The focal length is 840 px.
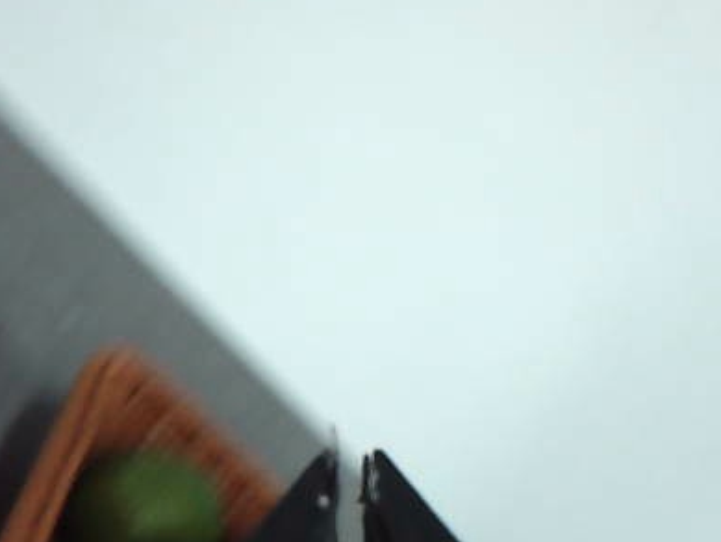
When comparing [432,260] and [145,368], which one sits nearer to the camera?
[145,368]

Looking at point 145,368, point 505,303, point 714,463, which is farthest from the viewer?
point 714,463

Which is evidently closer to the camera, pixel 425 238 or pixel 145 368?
pixel 145 368

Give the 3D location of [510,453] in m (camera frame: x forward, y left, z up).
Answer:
(0.838, -0.149, -0.182)

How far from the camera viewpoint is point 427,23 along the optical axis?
68.8cm

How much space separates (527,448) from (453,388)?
0.103 metres

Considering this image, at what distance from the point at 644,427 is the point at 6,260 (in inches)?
24.11

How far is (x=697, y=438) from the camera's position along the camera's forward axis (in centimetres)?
84.6

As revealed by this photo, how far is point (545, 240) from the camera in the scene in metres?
0.764

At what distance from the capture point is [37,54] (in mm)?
682

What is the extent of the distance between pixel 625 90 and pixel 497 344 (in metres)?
0.255

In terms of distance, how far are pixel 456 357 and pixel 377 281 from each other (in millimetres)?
110

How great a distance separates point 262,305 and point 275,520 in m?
0.667

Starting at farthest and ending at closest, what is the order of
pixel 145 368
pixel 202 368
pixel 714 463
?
pixel 714 463
pixel 202 368
pixel 145 368

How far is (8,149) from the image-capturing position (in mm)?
649

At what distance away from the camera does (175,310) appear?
71.1 centimetres

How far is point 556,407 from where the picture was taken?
82.4 centimetres

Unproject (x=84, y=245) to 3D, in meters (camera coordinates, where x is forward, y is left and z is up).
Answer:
(0.644, 0.211, 0.019)

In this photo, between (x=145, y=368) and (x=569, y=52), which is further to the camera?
(x=569, y=52)

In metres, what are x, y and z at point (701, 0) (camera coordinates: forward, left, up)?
(0.699, -0.281, 0.222)

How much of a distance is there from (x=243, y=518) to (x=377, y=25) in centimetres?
41.8

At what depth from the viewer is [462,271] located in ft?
2.523

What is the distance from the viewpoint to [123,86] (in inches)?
27.31
